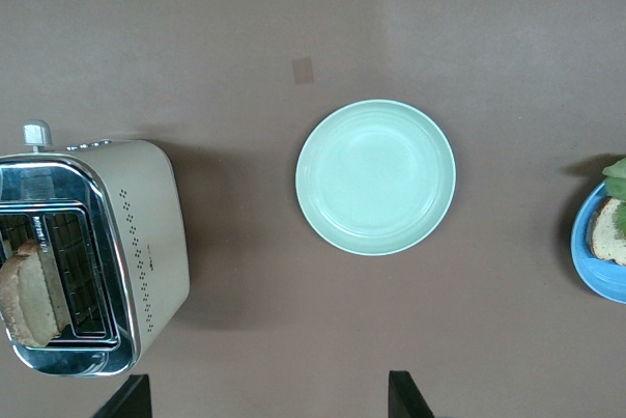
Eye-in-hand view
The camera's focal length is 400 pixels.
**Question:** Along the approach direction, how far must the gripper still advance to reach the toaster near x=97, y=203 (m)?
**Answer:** 0.225 metres

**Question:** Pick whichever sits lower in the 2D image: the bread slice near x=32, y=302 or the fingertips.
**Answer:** The fingertips

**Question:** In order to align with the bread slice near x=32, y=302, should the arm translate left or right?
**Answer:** Left

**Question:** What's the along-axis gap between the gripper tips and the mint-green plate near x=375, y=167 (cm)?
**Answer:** 36.6 centimetres

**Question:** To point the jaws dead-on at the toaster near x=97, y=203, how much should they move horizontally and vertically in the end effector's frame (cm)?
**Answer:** Left: 18.1 centimetres, up: 6.7 centimetres

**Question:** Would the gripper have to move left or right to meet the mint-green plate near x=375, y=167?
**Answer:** Right

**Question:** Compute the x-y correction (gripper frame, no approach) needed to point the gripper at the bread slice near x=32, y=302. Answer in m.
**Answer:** Left: 0.251 metres, down: 0.030 metres

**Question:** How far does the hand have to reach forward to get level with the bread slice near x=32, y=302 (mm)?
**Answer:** 226 millimetres

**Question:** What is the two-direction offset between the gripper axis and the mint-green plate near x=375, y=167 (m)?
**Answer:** Right: 0.111 metres, up: 0.111 metres

